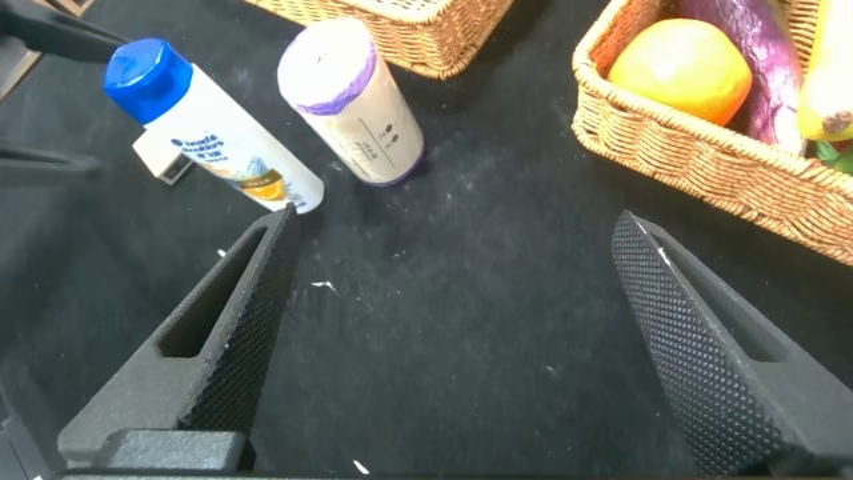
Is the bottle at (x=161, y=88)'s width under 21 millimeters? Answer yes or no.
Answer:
No
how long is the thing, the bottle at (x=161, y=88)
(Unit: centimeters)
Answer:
16.3 centimeters
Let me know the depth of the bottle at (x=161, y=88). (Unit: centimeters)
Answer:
22.7 centimeters
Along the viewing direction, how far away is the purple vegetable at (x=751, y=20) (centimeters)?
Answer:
25.4 centimeters
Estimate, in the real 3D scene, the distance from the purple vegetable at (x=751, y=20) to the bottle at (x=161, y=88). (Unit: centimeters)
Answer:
33.8 centimeters
